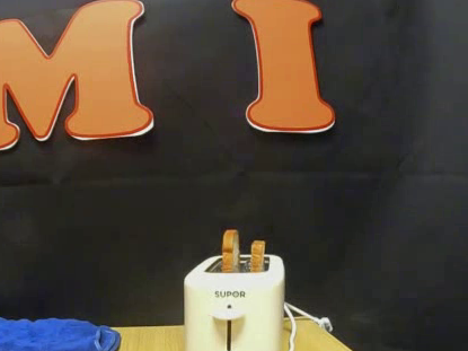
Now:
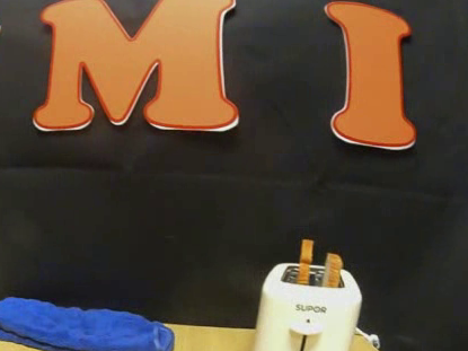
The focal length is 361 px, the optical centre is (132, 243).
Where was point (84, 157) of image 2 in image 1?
[15, 174]
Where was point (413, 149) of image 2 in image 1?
[333, 130]
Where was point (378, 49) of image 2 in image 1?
[288, 37]
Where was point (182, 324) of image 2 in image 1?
[128, 326]
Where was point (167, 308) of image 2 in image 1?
[112, 312]
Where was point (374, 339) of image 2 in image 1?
[326, 322]
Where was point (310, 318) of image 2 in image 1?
[231, 304]
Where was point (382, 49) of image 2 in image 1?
[292, 36]
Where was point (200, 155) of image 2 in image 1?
[122, 160]
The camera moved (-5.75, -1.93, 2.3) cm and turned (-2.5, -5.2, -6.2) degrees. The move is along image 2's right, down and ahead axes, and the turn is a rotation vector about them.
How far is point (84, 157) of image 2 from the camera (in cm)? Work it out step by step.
In image 1: (15, 174)
Lens distortion: too large to triangulate
Estimated depth ≈ 64.0 cm
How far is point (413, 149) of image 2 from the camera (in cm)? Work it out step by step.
In image 1: (333, 130)
Lens distortion: too large to triangulate
Estimated depth ≈ 43.2 cm
